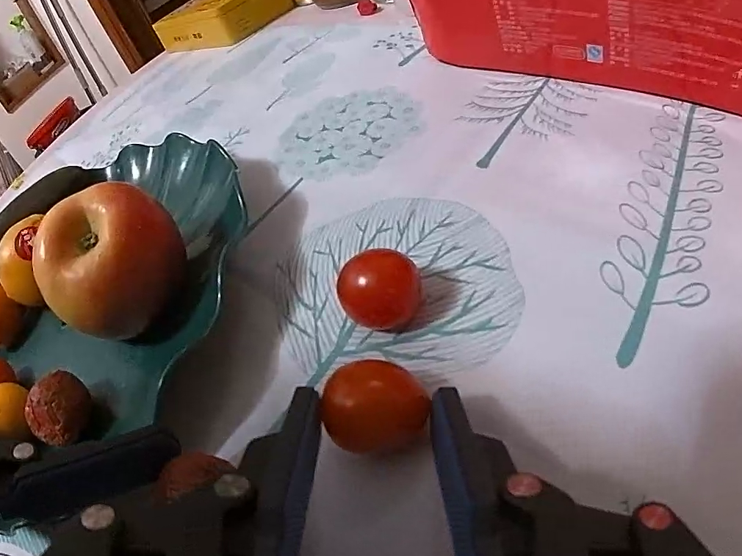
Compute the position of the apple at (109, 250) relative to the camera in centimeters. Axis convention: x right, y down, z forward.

(-9.9, -1.2, 14.7)

